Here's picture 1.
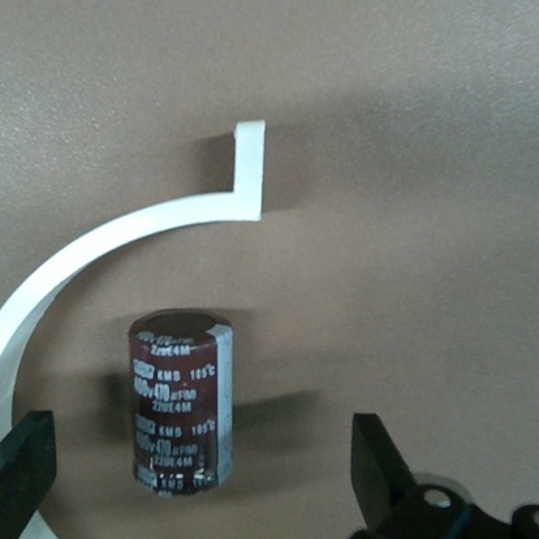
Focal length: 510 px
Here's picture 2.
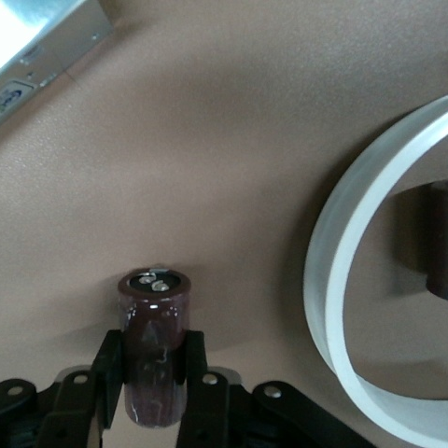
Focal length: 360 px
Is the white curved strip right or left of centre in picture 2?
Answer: Right
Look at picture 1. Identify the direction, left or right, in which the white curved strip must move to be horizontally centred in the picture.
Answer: Right
